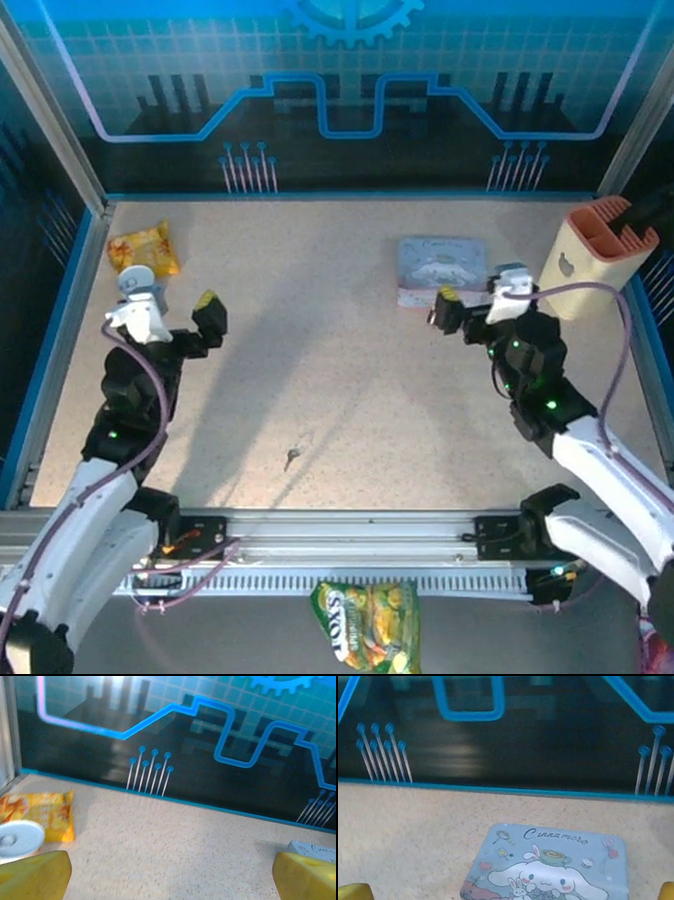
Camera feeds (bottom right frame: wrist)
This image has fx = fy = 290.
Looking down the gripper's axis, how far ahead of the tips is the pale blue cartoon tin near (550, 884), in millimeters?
163 millimeters
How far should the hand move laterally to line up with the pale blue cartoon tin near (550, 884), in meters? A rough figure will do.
right 0.04 meters
